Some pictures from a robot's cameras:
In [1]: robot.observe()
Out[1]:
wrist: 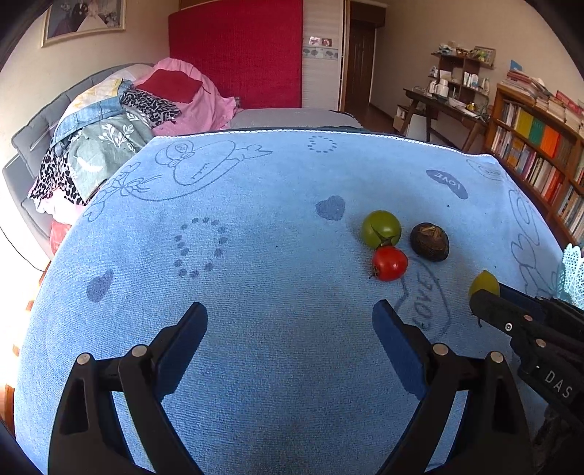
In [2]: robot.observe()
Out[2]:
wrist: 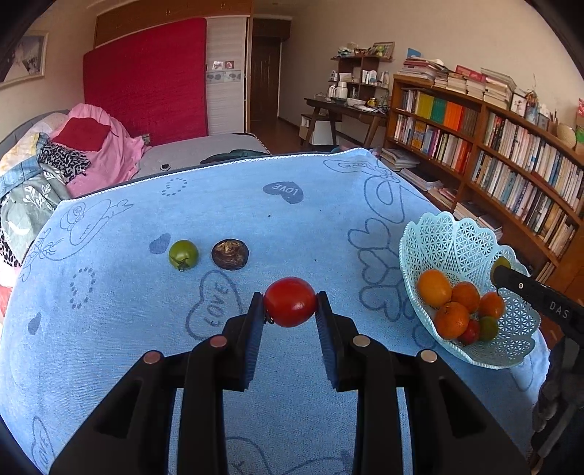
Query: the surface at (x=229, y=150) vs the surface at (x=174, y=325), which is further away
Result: It's the surface at (x=229, y=150).
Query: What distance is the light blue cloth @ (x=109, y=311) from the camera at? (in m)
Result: Depth: 0.18 metres.
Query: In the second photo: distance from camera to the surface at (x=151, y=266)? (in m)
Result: Roughly 0.23 metres from the viewpoint.
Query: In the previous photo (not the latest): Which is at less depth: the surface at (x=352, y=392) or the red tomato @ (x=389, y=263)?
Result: The surface at (x=352, y=392) is closer.
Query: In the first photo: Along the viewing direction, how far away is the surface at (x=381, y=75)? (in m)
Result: It's roughly 3.42 metres from the lens.
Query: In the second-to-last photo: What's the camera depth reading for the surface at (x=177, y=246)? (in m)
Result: Close to 0.18 metres.
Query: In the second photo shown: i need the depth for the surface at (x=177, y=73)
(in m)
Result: That's 1.93 metres.
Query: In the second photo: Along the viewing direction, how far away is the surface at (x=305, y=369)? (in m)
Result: The surface at (x=305, y=369) sits about 0.17 metres away.
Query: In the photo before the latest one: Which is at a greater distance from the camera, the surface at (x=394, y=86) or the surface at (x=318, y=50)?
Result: The surface at (x=394, y=86) is more distant.
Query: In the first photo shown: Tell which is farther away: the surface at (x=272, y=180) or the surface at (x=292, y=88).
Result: I'd go with the surface at (x=292, y=88).
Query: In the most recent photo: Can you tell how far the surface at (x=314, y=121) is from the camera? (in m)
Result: It's about 2.48 metres away.
